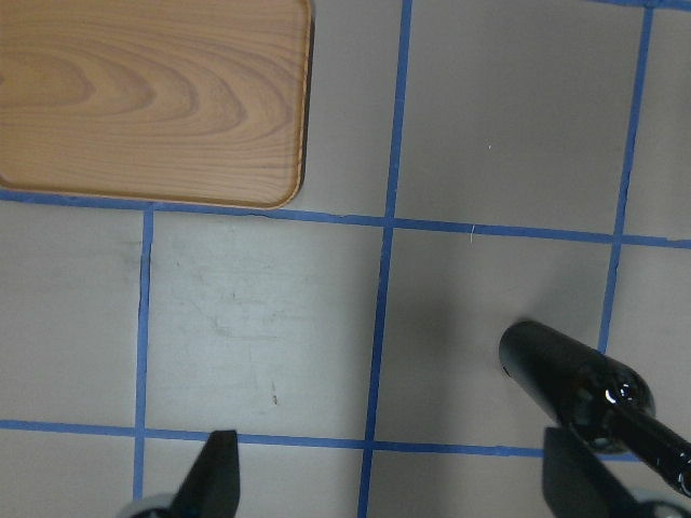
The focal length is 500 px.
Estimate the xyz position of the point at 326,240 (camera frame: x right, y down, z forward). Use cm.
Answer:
(-2.4, -1.8, 50.8)

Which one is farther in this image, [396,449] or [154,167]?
[396,449]

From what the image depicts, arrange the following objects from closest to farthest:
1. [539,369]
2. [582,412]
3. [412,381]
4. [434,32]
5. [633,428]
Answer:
[633,428]
[582,412]
[539,369]
[434,32]
[412,381]

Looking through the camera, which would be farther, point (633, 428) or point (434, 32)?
point (434, 32)

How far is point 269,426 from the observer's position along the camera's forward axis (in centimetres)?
52.7

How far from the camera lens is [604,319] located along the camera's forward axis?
0.532m

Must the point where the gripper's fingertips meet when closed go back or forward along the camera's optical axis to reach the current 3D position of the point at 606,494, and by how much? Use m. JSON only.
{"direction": "back", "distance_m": 0.049}

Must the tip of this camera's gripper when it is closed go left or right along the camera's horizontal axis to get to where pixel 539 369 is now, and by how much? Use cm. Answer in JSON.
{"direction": "right", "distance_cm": 15.1}

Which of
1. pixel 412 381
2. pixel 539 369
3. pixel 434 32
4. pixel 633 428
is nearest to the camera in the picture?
pixel 633 428

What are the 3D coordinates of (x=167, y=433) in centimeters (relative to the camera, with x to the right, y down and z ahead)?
(-19.1, 18.4, 52.3)

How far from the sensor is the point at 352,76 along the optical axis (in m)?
0.491

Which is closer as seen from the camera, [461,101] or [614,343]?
[461,101]

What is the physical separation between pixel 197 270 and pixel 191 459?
202mm

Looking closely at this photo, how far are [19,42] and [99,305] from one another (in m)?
0.263

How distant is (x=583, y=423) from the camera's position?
36.5cm

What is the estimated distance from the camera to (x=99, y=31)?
0.474 m

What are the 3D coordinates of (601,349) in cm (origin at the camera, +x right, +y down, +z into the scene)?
(27.0, 9.8, 53.5)

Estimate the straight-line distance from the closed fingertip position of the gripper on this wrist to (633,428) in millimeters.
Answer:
248

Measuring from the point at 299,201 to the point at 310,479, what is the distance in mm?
297

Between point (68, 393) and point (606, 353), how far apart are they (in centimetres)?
56.7

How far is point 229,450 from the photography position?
5.35 inches

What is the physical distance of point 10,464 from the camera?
51.8 centimetres

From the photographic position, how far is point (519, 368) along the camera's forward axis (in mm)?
465

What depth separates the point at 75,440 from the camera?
0.519m

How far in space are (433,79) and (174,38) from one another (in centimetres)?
25.4

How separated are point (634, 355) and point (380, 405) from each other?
0.279 metres

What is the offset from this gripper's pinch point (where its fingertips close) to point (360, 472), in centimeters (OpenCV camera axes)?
(-0.1, 17.2, 37.6)
